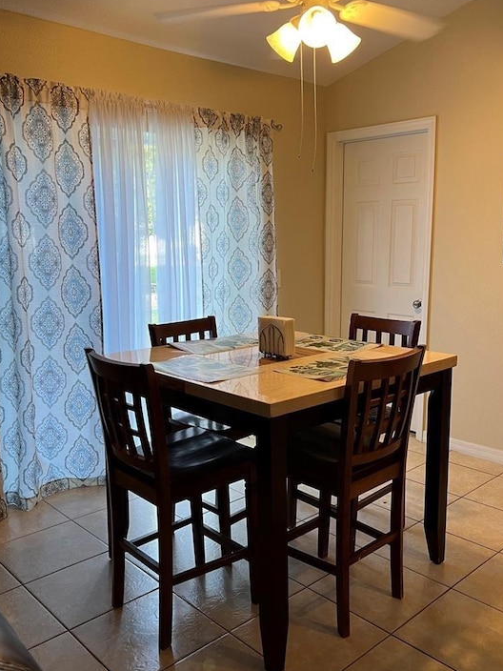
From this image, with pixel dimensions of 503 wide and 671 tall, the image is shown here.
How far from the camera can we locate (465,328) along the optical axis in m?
3.71

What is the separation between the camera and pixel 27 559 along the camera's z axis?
2614 mm

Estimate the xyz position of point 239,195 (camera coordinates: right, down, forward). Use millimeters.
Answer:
(-76, -906, 3844)

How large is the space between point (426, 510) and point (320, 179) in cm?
270

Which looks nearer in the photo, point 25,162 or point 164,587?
point 164,587

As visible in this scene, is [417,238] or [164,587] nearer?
[164,587]

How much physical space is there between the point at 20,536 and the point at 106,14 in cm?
260

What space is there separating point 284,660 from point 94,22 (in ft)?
10.0

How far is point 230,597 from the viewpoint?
2.31m

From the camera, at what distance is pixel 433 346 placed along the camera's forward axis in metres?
3.89

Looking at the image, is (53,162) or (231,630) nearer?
(231,630)

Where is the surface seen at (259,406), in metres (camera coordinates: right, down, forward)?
(0.02, 0.21, 1.75)

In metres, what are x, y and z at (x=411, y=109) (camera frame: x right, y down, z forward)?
(1.04, -1.48, 3.83)

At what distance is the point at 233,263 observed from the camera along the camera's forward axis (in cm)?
389

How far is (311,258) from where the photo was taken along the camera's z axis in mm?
4436

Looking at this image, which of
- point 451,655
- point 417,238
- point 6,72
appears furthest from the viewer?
point 417,238

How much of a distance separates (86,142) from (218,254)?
1.07m

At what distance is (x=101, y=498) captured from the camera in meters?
3.23

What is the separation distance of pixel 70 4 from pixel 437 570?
10.2 feet

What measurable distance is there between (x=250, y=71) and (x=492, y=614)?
3.36 m

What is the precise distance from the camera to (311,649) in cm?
200

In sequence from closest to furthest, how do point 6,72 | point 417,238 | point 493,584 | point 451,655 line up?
point 451,655
point 493,584
point 6,72
point 417,238

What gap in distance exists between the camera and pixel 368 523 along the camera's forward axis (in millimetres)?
2899
